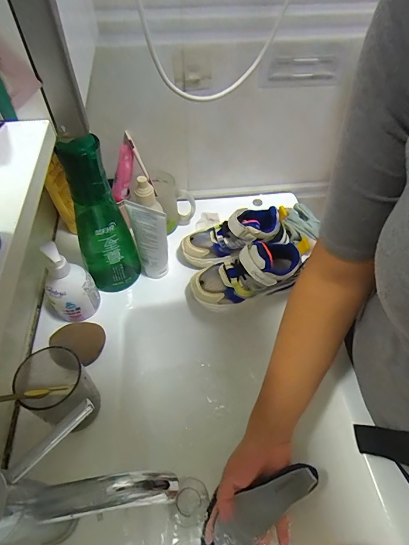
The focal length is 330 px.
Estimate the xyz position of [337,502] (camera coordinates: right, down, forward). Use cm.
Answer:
(16.9, 29.3, 42.2)

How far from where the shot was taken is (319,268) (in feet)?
1.221

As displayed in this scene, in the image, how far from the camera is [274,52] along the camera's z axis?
470 mm

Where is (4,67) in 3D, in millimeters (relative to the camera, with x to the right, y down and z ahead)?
(-137, -140, 227)

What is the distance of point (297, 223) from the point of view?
1.904 ft

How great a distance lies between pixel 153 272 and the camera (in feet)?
1.782

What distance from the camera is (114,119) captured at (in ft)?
1.661

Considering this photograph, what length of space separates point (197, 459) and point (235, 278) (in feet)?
0.945

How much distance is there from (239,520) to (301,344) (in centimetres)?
25.3

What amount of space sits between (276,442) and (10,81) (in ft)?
1.509

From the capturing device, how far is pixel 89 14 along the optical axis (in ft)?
1.300

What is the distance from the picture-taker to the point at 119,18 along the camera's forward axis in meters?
0.407

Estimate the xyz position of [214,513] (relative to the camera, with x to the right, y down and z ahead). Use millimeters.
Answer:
(14, 327, 448)

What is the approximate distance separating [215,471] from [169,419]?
105 millimetres

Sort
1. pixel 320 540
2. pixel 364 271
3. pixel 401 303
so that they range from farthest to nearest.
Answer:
pixel 320 540 → pixel 364 271 → pixel 401 303

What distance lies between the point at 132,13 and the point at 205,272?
1.171 feet

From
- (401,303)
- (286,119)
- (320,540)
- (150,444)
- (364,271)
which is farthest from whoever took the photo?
(286,119)

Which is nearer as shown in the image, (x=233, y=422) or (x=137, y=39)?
(x=137, y=39)

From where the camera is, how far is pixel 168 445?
51.9 centimetres

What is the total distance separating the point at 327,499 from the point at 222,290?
0.310m

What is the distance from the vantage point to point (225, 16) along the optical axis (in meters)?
0.442

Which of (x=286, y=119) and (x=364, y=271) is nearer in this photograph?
(x=364, y=271)

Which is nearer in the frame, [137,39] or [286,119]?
[137,39]
